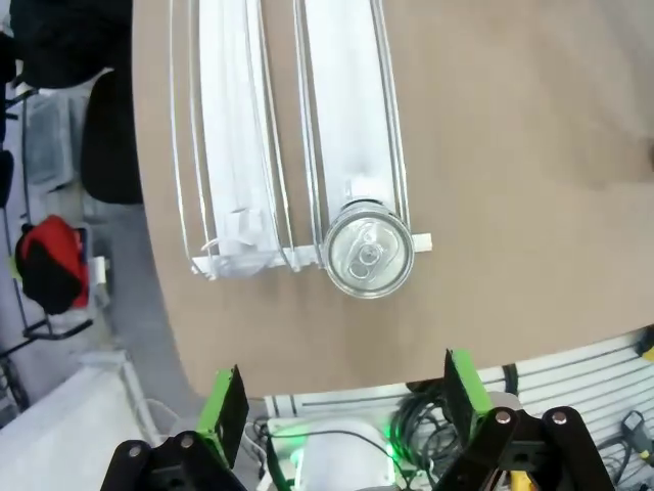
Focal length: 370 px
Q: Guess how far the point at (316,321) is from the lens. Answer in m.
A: Approximately 0.385 meters.
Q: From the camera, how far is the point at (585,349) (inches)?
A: Approximately 20.5 inches.
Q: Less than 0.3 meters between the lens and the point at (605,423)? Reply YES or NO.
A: NO.
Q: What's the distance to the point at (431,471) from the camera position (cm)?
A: Approximately 51.5 centimeters.
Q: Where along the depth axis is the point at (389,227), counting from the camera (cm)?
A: Approximately 21.5 centimeters.
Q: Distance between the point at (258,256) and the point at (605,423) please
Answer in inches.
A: Approximately 28.6 inches.
